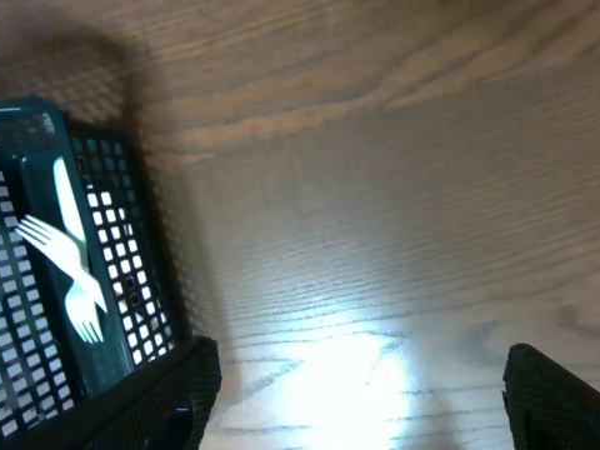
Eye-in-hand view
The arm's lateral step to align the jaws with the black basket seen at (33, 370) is 25.7 centimetres to the left.
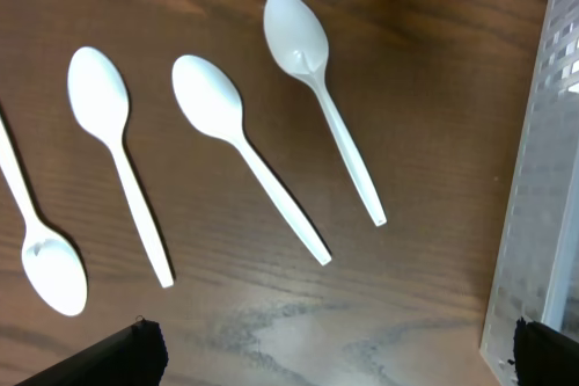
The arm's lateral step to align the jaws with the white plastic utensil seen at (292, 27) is 2.8 centimetres to the left.
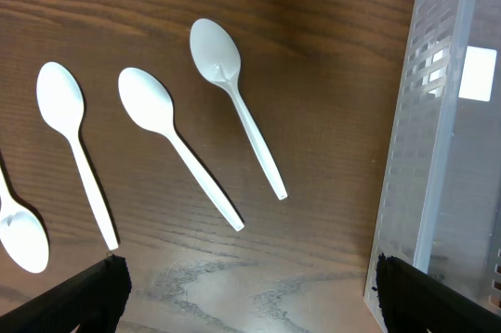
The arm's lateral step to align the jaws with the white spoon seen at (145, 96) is 8.8 centimetres to the left.
